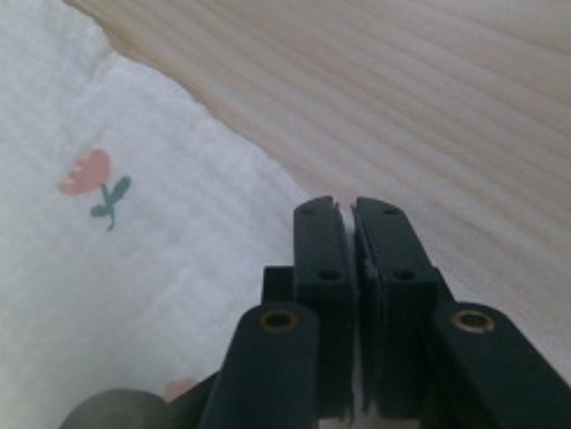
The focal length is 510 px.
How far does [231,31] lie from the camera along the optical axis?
16.6 cm

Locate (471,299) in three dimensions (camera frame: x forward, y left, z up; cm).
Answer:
(10.5, -3.9, -1.8)

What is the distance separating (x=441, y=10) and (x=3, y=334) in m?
0.15

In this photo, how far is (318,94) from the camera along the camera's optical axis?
143 mm

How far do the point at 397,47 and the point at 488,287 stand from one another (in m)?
0.07

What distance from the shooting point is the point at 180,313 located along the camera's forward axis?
121mm

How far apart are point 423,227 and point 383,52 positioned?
57 millimetres

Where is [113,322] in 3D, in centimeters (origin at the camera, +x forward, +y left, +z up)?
(12.4, 4.2, -2.6)

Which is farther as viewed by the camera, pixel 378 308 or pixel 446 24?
pixel 446 24

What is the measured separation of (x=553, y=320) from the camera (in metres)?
0.10

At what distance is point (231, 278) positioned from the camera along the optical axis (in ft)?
0.40

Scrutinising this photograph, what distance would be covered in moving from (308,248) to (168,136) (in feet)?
0.27

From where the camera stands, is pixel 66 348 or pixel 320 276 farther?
pixel 66 348

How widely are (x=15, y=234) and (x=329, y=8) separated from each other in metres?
0.12

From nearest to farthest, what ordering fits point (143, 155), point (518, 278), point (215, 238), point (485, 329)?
point (485, 329) → point (518, 278) → point (215, 238) → point (143, 155)

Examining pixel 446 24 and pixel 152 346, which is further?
pixel 446 24

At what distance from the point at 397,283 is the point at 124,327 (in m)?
0.08

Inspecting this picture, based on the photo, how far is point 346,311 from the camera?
0.247ft

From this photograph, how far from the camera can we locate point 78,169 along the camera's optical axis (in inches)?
6.04

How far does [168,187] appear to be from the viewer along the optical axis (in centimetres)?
14.1

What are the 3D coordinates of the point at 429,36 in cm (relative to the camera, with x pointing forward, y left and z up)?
(14.2, -4.1, 5.1)

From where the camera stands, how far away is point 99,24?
7.37 inches

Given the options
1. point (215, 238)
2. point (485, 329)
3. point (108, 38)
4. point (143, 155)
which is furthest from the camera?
point (108, 38)
